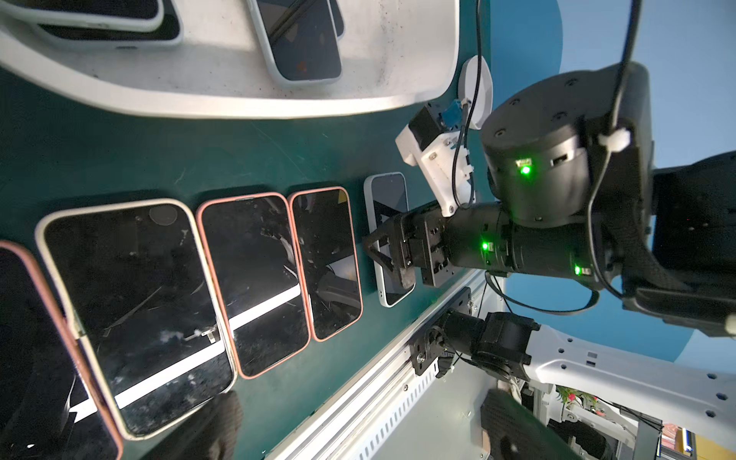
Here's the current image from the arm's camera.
My fingers need to get to the pink phone at (x=320, y=206). Left or right, up or down, forward or back, by how much each?
A) left by 0.044 metres, up by 0.000 metres, forward by 0.191 metres B) right by 0.044 metres, up by 0.000 metres, forward by 0.191 metres
A)
